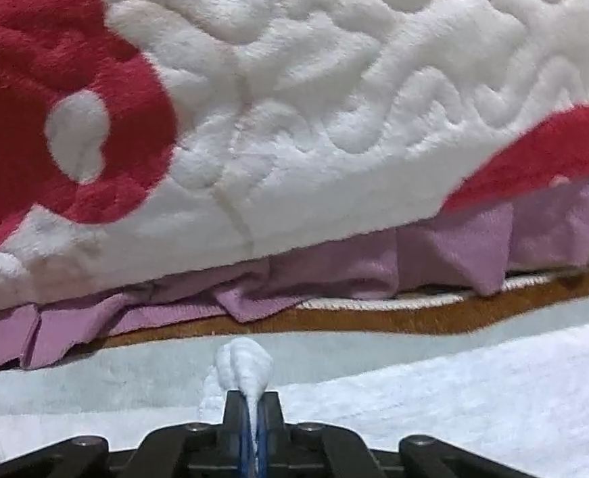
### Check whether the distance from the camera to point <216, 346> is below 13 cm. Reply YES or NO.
NO

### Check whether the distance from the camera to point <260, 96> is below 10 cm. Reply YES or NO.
NO

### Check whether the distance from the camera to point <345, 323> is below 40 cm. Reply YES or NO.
YES

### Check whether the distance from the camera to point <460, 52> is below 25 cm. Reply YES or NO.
YES

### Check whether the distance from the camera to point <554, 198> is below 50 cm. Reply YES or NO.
YES

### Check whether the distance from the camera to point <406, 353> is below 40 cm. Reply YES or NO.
YES

